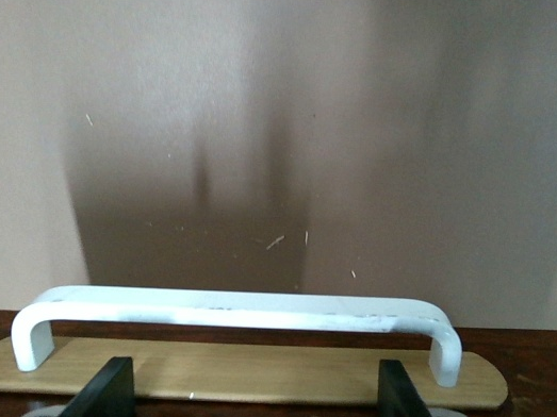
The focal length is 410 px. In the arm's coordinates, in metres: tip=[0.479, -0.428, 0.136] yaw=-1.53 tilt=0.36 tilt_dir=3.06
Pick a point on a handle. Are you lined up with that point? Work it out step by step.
Handle: at (233, 317)
Spot straight below the gripper: (258, 370)
Gap right in the picture ≈ -0.007 m
Gap up in the picture ≈ 0.031 m
Picture right, in the arm's axes = (cos(yaw), sin(yaw)) = (cos(-1.53), sin(-1.53)) = (0.041, -0.999)
Picture up, in the arm's axes = (-sin(yaw), cos(yaw)) = (0.999, 0.041)
Move = gap right * picture right + gap up * picture up = -0.007 * (0.041, -0.999) + 0.031 * (0.999, 0.041) = (0.031, 0.008) m
Goal = tip + move = (0.479, -0.428) + (0.031, 0.008) = (0.510, -0.420) m
Distance to move = sqrt(0.031^2 + 0.008^2) = 0.032 m
Lined up (within 0.02 m)? 0.032 >= 0.02, so no
